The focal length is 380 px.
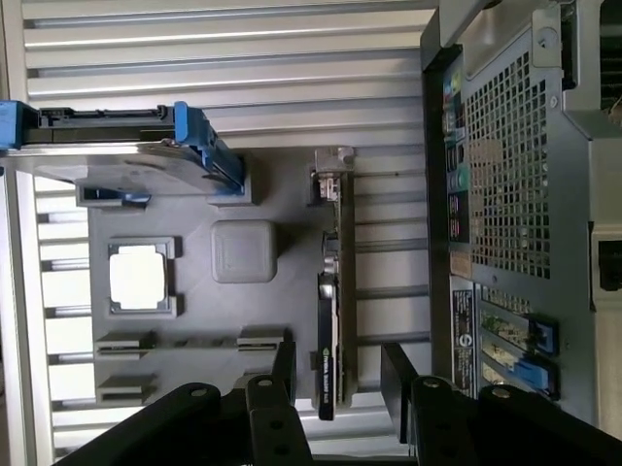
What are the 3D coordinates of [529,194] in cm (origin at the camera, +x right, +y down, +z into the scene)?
(11.0, -2.1, 19.0)

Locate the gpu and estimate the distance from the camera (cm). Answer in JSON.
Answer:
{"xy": [327, 340], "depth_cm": 23.9}

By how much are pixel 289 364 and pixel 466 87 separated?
0.224 meters

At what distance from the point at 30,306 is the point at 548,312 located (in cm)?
37.4

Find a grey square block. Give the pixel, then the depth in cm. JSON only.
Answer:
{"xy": [244, 250], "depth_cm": 17.1}

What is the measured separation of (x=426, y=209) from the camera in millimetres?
316

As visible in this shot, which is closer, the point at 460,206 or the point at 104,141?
the point at 104,141

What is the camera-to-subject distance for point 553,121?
6.57 inches

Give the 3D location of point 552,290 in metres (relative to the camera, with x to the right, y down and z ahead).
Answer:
(0.110, 0.024, 0.173)

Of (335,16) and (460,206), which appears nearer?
(460,206)

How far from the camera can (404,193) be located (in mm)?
317

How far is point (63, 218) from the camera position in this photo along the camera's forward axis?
0.316 metres

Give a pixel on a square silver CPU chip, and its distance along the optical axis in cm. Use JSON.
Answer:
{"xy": [142, 277], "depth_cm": 29.6}

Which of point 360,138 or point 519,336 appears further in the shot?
point 360,138

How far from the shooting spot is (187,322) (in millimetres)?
311

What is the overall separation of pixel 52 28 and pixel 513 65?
0.352 meters

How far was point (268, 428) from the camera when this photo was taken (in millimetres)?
82

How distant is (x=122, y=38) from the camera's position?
1.032 ft

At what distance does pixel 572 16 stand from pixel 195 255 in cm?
27.6

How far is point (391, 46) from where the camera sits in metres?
0.313
